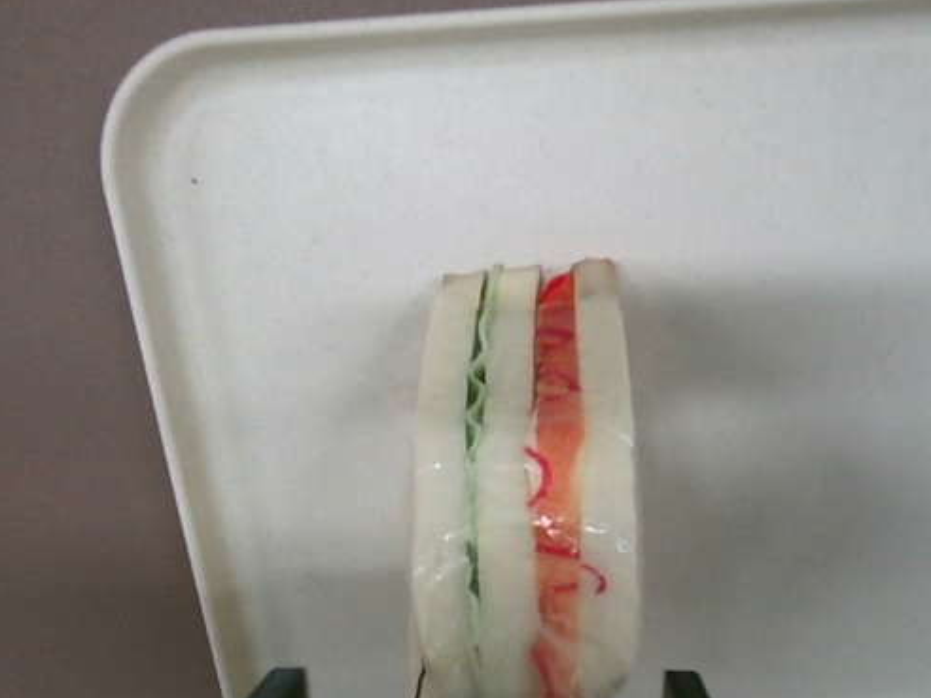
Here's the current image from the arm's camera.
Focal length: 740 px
### Lining up with the sandwich at (523, 562) — what's the left/right and up/down move for the gripper (centimeters)? Roughly is fine. Say it as you would aloud.
Right one centimetre; up four centimetres.

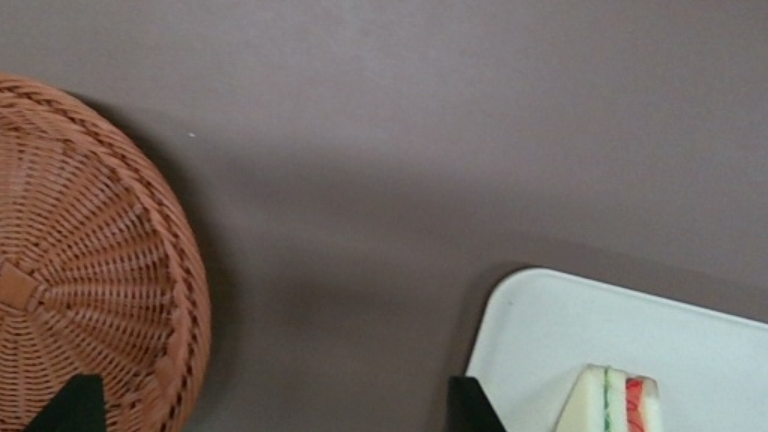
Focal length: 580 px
### Lining up with the sandwich at (612, 422) — what's the left/right and up/down move for the gripper (centimeters)? Roughly is fine. Say it as you would aloud.
Right twenty centimetres; down thirteen centimetres.

